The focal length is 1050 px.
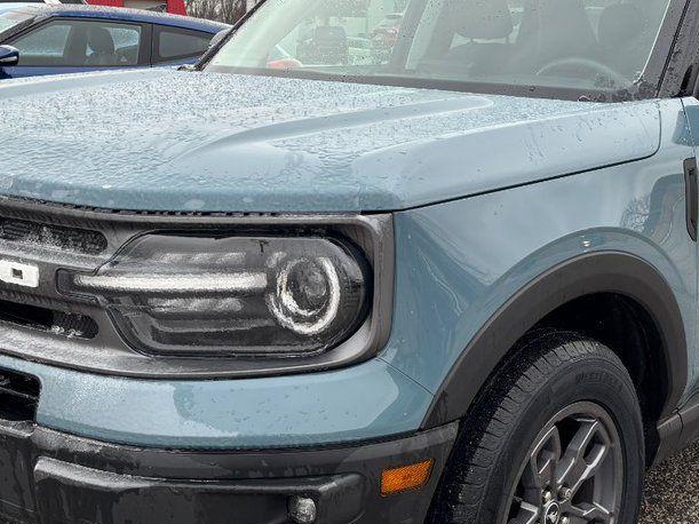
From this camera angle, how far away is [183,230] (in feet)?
5.95

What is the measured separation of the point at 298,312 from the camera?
1804 mm

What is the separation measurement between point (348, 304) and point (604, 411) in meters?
0.85

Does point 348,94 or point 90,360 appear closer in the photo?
point 90,360

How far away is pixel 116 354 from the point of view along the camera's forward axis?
185cm

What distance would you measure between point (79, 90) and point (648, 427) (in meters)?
1.71

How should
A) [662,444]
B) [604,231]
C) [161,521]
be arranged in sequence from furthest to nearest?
1. [662,444]
2. [604,231]
3. [161,521]

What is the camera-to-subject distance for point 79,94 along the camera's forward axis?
270 cm

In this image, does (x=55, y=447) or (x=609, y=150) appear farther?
(x=609, y=150)

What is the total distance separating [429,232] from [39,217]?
2.30 feet

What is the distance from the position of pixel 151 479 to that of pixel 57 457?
0.63 feet

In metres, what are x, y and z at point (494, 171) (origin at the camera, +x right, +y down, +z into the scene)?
(0.28, -0.18, 2.01)

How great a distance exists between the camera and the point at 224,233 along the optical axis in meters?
1.81

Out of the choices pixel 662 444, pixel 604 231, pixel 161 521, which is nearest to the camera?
pixel 161 521

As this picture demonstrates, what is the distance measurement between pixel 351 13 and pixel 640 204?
4.43 feet

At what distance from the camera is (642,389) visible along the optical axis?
2.64 m

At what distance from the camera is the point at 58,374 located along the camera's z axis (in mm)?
1868

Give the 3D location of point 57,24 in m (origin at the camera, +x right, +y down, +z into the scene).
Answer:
(-2.22, -1.81, 8.08)

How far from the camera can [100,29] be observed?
8236 mm

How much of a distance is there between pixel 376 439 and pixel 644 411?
3.63 feet

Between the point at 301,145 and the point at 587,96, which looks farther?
the point at 587,96

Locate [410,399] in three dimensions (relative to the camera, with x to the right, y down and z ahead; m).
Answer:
(0.11, 0.24, 1.84)

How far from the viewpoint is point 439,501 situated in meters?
2.01
